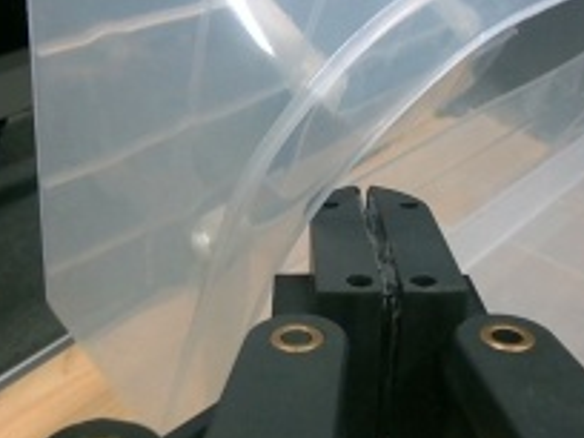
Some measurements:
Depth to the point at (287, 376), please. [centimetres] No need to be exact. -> About 7 centimetres.
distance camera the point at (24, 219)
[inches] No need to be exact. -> About 66 inches.
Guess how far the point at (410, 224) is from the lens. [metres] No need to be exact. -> About 0.11 metres.
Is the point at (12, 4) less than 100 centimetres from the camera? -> No.
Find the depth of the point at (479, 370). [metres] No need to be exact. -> About 0.07 metres.
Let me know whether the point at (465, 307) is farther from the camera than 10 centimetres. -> No.
